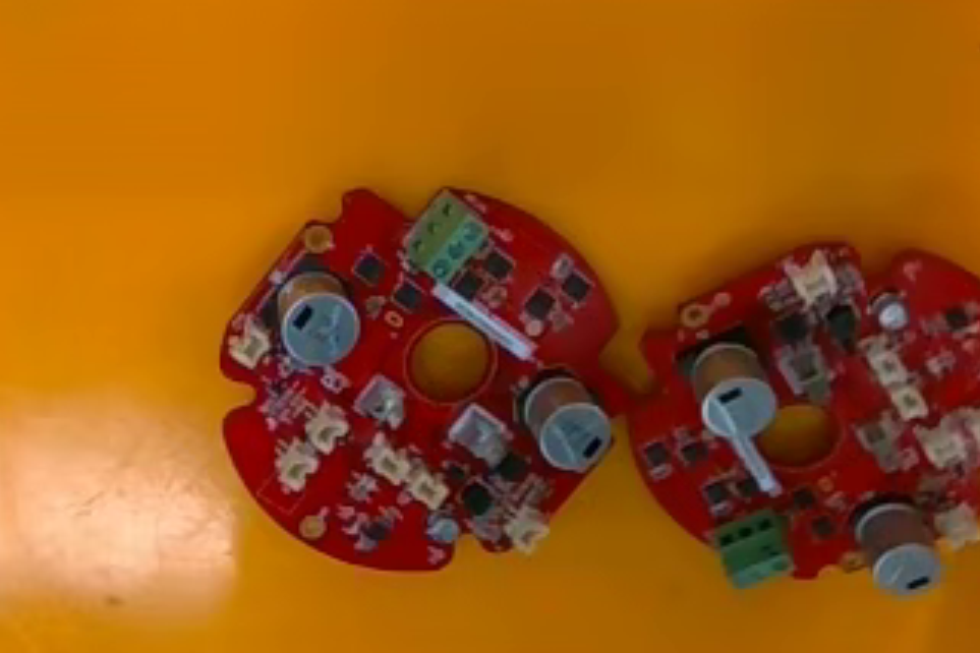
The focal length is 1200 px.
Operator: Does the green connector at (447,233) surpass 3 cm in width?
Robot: no
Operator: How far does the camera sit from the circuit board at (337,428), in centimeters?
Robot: 26.9 cm
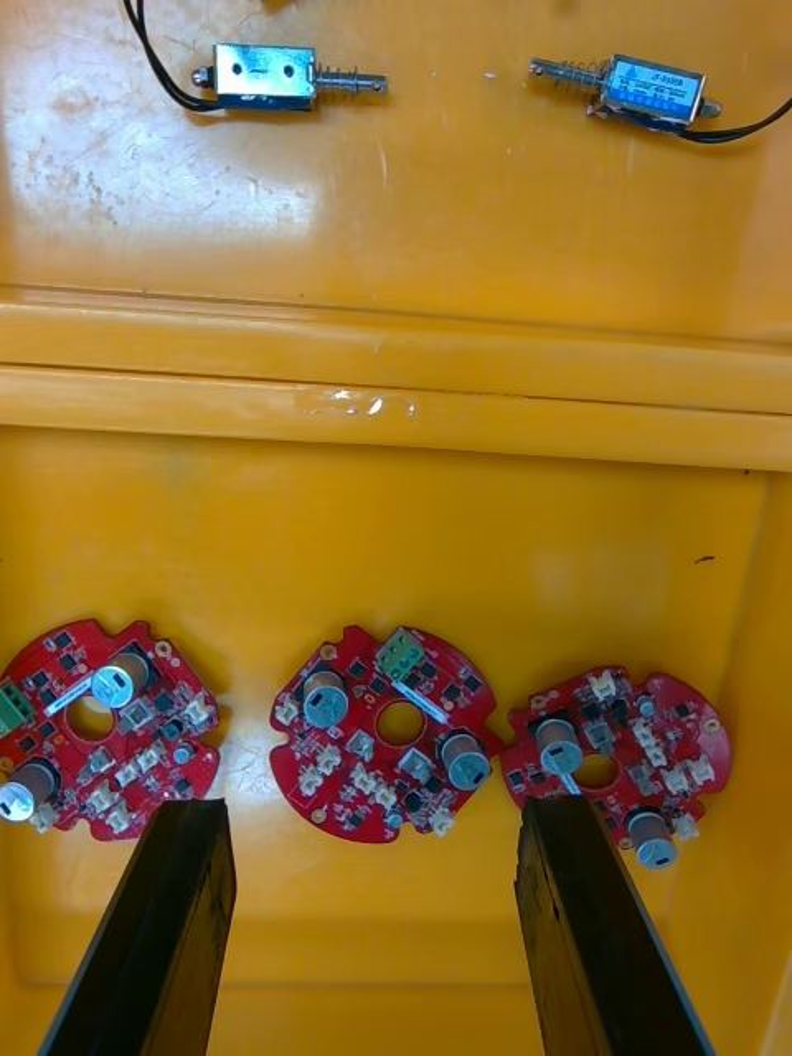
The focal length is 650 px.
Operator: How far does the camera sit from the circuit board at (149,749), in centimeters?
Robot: 24.9 cm
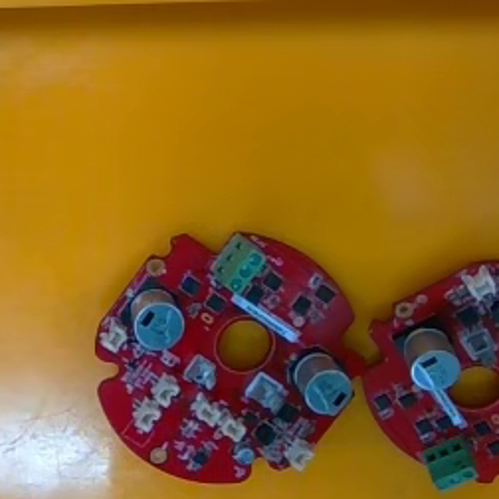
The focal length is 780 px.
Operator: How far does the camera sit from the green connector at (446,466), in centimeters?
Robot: 28.4 cm
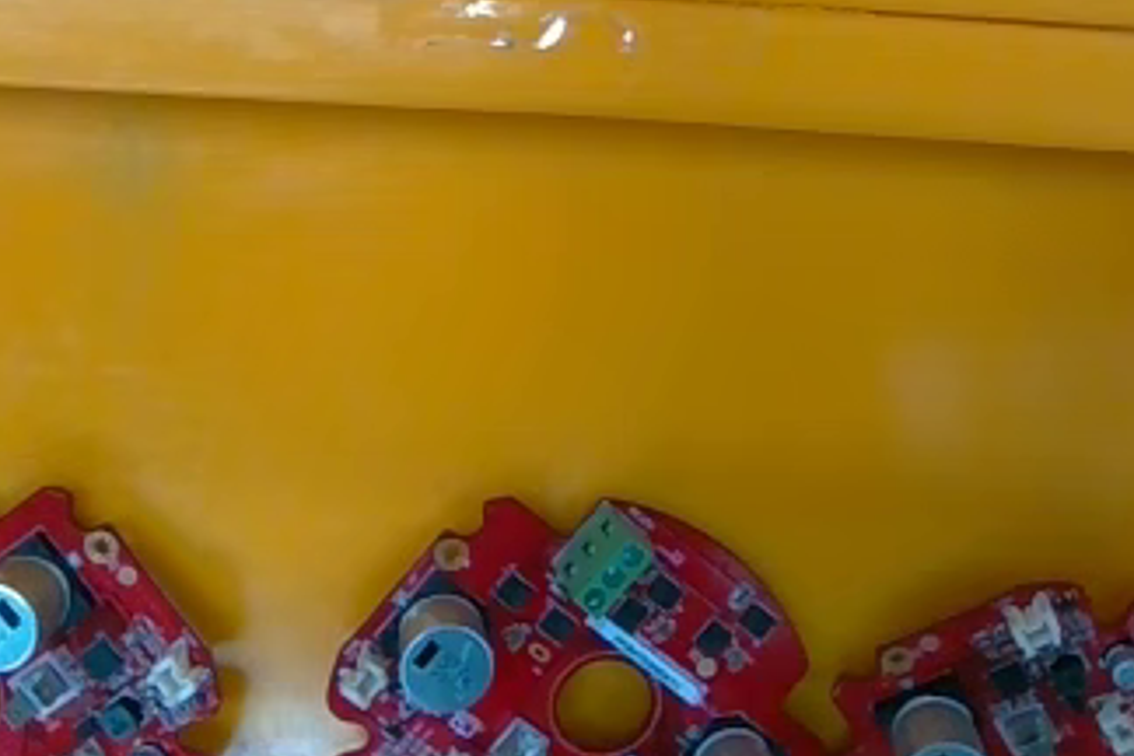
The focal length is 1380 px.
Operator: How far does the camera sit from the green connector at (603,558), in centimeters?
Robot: 24.9 cm
